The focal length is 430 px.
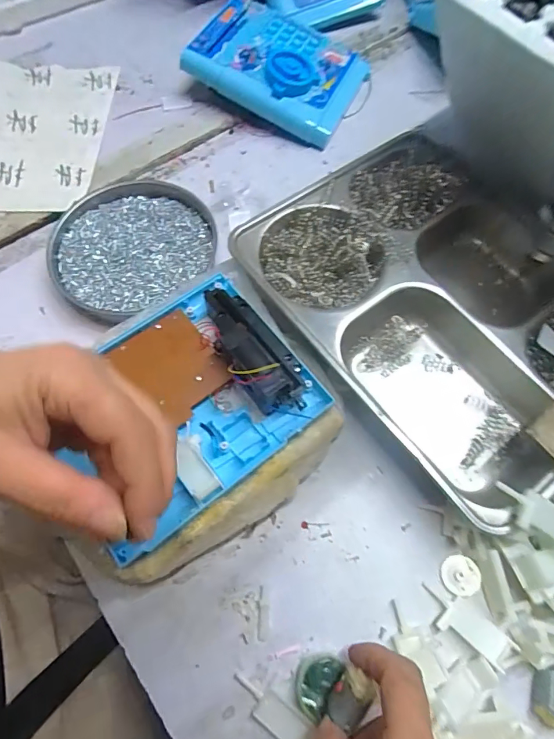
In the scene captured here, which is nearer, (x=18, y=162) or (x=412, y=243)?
(x=412, y=243)

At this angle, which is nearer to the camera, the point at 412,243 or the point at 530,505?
the point at 530,505

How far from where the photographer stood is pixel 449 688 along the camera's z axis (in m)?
0.245

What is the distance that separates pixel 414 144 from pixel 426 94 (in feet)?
0.479

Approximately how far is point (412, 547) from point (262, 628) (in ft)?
0.360

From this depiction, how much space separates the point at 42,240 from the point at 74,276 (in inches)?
2.53

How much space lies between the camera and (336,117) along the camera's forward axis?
445mm

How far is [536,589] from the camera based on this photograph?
0.852 ft

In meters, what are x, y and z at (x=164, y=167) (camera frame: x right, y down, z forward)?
(-0.111, -0.199, 0.426)

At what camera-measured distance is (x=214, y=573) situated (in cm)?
28.3

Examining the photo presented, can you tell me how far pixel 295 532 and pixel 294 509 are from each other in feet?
0.048

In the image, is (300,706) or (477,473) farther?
(477,473)

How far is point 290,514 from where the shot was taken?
29.8 cm

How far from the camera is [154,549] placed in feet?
0.829

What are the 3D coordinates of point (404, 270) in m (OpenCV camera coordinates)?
(0.098, -0.076, 0.335)

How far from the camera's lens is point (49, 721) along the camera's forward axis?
282 mm

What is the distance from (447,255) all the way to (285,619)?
12.08 inches

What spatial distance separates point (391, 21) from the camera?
0.516 meters

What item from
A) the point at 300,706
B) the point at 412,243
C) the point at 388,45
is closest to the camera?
the point at 300,706

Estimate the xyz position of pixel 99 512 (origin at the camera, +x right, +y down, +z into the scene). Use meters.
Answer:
(-0.069, 0.055, 0.169)

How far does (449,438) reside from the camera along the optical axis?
31.9 centimetres

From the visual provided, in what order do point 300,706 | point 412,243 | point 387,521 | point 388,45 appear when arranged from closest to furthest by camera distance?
point 300,706
point 387,521
point 412,243
point 388,45

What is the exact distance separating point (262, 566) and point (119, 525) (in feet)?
0.469
